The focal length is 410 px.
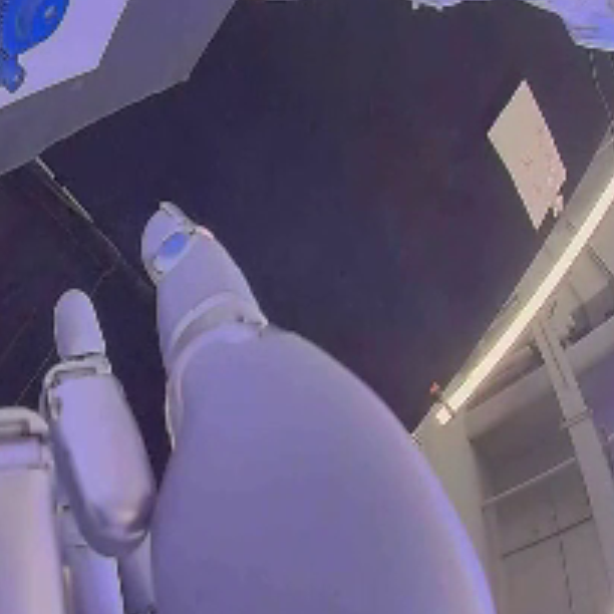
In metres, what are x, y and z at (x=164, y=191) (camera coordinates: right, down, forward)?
(-0.347, -0.241, 0.967)

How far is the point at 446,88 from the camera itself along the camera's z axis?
39.15 inches

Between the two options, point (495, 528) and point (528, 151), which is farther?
point (495, 528)

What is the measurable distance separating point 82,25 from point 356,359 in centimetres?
96.0

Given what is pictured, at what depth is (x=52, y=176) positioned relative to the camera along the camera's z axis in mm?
903

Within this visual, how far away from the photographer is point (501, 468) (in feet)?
8.65

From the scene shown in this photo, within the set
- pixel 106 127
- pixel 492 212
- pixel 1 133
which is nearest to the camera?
pixel 1 133

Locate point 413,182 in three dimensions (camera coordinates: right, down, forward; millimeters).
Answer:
(279, -256, 1043)

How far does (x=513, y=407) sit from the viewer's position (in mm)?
2618

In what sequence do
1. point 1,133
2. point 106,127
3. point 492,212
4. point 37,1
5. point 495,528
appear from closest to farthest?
1. point 37,1
2. point 1,133
3. point 106,127
4. point 492,212
5. point 495,528

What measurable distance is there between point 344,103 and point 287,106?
13.9 cm

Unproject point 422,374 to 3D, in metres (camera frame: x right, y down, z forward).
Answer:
(0.339, 0.149, 1.172)

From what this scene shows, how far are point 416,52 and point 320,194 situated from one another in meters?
0.38

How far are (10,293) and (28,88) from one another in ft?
1.94

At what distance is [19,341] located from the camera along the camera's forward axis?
0.66 metres

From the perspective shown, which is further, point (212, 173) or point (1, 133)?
point (212, 173)

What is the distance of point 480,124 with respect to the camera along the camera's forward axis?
1032mm

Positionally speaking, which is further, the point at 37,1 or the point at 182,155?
the point at 182,155

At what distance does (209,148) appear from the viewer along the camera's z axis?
95.9 cm

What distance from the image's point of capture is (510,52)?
0.98 meters

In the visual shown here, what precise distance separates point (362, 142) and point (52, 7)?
0.88 m

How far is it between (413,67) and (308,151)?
318 mm

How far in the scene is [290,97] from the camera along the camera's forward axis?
94.4cm
